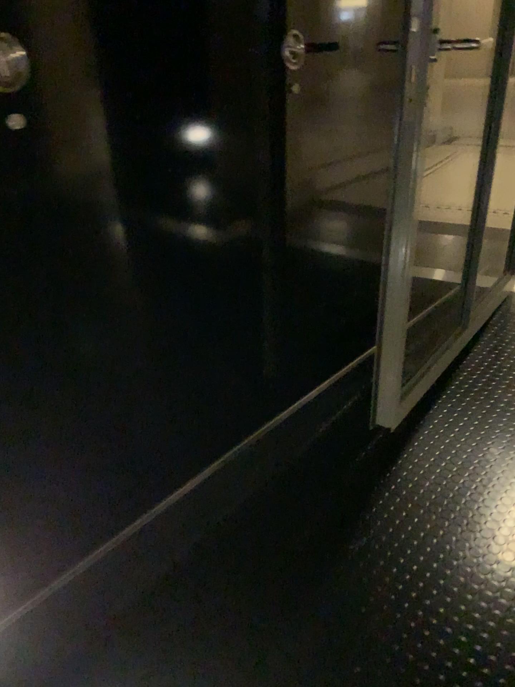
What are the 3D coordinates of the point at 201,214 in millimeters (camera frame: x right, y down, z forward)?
(-117, -258, 1206)

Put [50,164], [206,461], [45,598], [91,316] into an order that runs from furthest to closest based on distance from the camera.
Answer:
[206,461] > [45,598] > [91,316] > [50,164]

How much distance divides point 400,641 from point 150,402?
2.47 feet

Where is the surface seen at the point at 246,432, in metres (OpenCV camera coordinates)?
(-0.03, 0.27, 1.59)

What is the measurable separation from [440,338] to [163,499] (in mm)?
1222

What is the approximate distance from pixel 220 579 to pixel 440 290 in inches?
52.6

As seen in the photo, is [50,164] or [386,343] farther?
[386,343]

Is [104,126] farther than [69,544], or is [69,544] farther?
[69,544]

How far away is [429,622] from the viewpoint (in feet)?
4.16

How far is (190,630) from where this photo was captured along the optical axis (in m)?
1.30

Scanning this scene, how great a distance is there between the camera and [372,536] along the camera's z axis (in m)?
1.49

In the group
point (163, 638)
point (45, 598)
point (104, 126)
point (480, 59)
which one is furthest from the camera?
point (480, 59)

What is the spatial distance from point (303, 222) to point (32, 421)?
83 centimetres

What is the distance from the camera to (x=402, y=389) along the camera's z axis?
6.05ft

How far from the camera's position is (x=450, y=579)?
1.36 metres

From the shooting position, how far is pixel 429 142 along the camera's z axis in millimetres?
1522

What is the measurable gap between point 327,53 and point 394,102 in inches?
13.5

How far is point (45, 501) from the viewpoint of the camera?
1.10m

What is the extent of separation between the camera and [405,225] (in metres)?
1.51

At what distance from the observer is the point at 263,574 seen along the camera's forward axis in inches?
55.6

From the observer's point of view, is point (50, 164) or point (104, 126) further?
point (104, 126)

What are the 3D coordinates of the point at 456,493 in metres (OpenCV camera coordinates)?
(0.56, 0.44, 1.60)

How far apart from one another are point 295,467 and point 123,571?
61 centimetres
